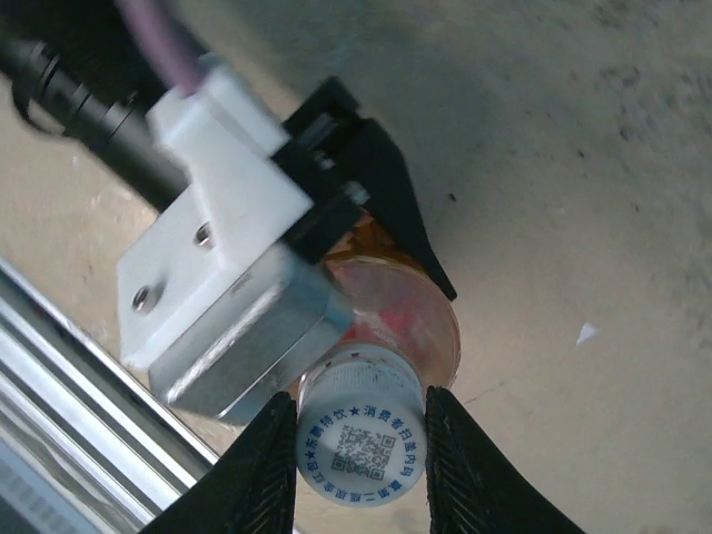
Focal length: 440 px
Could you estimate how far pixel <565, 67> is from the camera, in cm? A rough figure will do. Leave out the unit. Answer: 25
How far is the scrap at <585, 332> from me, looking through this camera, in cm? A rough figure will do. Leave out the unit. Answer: 27
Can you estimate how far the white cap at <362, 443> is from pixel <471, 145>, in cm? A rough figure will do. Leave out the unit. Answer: 21
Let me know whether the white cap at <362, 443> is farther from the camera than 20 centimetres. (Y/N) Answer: N
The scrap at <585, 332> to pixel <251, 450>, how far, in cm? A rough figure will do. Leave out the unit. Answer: 25
